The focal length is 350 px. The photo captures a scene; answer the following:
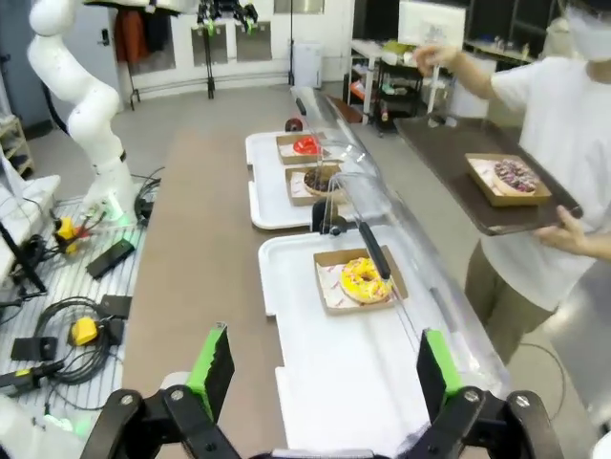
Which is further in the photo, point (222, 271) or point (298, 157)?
point (298, 157)

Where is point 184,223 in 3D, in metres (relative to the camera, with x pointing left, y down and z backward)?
(0.279, -0.033, -0.765)

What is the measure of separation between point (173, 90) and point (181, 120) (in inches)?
40.07

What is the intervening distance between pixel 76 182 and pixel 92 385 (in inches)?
105.40

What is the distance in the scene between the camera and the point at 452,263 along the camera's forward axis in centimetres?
188.3

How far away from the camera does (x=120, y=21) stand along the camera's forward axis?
3.113 meters

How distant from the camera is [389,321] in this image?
0.561 metres

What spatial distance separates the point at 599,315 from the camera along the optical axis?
1.556m

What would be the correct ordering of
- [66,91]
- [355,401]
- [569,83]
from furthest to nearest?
[66,91]
[569,83]
[355,401]

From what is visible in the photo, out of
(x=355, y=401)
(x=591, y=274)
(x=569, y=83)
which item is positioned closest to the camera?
(x=355, y=401)

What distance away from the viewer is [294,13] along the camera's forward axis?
3.509 meters

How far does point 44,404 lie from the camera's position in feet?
1.714

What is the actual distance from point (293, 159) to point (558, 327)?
1.705 m

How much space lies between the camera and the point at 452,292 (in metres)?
0.564

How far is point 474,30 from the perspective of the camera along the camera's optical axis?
11.942 ft

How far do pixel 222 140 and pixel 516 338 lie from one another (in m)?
1.166

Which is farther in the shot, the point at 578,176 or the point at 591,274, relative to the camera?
the point at 591,274

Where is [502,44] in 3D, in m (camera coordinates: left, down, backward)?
(-2.731, -2.685, -3.751)

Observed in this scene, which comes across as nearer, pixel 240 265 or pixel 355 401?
pixel 355 401

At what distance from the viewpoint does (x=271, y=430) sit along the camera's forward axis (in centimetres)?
42.9

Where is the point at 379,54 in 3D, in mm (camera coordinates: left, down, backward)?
(-655, -1644, -2771)

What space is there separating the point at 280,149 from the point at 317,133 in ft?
1.007

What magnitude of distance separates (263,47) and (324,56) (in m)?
0.758
